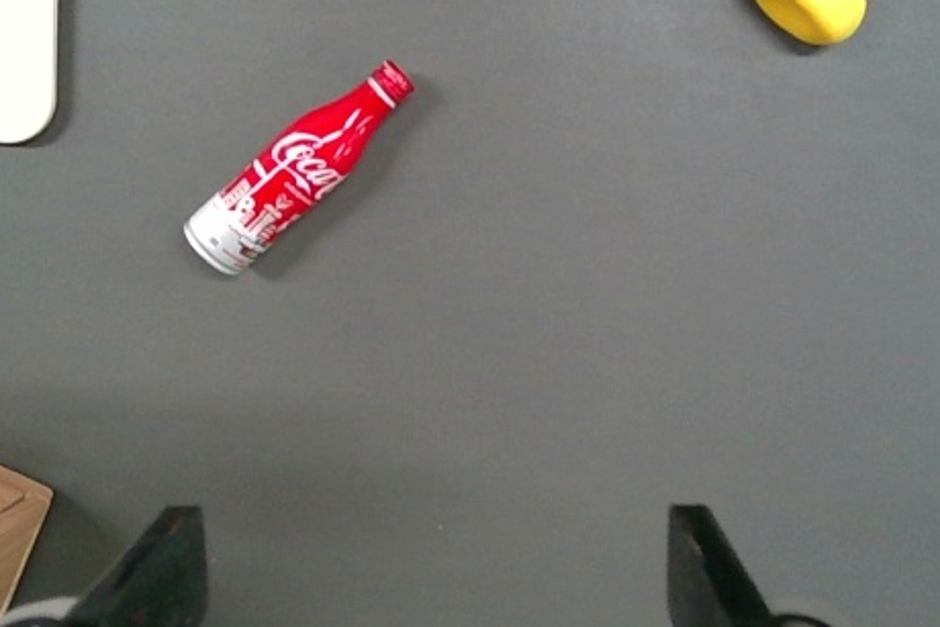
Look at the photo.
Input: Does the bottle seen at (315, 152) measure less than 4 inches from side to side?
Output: Yep
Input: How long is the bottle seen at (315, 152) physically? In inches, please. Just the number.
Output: 7.3
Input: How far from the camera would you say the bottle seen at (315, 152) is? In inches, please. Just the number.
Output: 20.7
